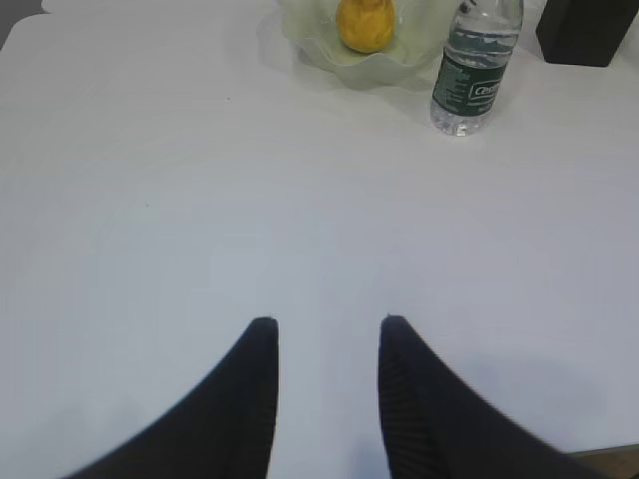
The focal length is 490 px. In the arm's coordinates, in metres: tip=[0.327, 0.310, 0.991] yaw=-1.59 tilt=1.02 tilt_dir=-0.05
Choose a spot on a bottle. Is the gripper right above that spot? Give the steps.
Bottle: pixel (476, 70)
Going straight down, the gripper lands: below the image
Error right in the image ≈ 0.142 m
Error up in the image ≈ 0.328 m
Image right, in the arm's axes = (cos(yaw), sin(yaw)) = (cos(-1.59), sin(-1.59)) = (-0.019, -1.000)
Image up, in the arm's axes = (-sin(yaw), cos(yaw)) = (1.000, -0.019)
Move = error right × image right + error up × image up = 0.142 × (-0.019, -1.000) + 0.328 × (1.000, -0.019) = (0.325, -0.148) m
Goal = tip + move = (0.327, 0.310) + (0.325, -0.148) = (0.652, 0.162) m
Length of the move = √(0.325² + (-0.148)²) = 0.357 m
Lined up (within 0.02 m)? 0.357 ≥ 0.02, so no
